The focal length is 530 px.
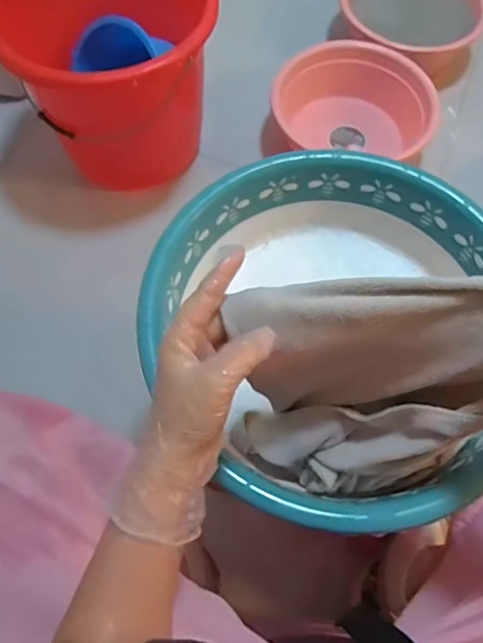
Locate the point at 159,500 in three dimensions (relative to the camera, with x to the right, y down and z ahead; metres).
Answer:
(-0.048, 0.105, 0.317)

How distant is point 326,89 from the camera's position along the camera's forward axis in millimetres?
1040

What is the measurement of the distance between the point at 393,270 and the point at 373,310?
24.2 centimetres

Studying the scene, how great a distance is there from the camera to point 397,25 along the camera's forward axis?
1.131 metres

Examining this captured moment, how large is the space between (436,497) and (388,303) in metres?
0.179

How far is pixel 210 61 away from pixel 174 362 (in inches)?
71.99

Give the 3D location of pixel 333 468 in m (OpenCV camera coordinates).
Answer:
(0.078, 0.123, 0.450)

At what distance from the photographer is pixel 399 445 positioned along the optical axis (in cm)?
42.2

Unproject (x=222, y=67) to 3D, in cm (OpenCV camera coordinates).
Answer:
(-6.6, -91.9, 191.7)

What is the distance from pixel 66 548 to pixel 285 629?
0.394 meters

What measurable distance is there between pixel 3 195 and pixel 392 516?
0.953 m

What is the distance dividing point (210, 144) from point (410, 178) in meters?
1.611

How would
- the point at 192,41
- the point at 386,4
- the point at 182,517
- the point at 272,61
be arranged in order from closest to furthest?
the point at 182,517, the point at 192,41, the point at 386,4, the point at 272,61

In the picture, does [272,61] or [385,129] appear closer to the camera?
[385,129]

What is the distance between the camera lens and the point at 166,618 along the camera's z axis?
1.025 feet

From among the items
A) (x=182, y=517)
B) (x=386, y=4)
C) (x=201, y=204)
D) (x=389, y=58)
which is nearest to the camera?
(x=182, y=517)

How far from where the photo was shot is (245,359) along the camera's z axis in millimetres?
337

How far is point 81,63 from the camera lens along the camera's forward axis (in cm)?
92.0

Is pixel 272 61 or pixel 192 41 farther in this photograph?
pixel 272 61

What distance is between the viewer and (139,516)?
12.25 inches

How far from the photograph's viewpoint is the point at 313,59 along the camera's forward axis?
39.35 inches

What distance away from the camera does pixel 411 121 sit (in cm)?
102.9

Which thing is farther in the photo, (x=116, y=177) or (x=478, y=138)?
(x=478, y=138)
